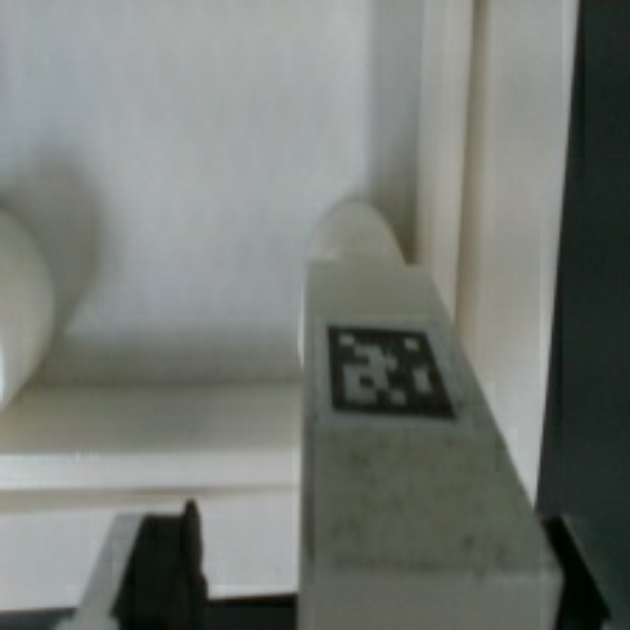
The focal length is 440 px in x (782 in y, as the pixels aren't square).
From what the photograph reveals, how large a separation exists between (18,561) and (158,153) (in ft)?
0.259

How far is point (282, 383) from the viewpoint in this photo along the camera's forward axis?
145mm

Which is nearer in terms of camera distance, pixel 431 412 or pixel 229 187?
pixel 431 412

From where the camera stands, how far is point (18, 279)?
0.418 ft

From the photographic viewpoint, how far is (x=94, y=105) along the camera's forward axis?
130mm

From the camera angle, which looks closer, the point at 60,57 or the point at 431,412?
the point at 431,412

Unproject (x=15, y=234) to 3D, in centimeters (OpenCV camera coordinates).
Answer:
(-9.1, -1.3, 13.3)

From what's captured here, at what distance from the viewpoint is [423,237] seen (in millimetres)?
126

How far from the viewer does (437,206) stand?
0.111 metres

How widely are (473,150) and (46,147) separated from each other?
12.1 cm

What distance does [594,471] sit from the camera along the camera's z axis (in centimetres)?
15.9

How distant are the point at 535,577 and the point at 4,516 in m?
0.139

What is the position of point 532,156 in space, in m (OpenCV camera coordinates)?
(0.052, -0.021, 0.108)

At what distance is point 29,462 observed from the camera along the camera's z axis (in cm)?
12.6

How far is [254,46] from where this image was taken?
127 mm

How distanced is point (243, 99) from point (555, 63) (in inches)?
3.20

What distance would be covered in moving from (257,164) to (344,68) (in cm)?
3.0

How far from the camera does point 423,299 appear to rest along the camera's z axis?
0.313 ft

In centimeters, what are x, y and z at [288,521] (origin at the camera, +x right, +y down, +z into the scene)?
(-0.9, 3.4, 12.8)

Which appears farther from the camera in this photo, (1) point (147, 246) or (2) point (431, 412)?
(1) point (147, 246)

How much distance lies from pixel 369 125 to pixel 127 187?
0.073m
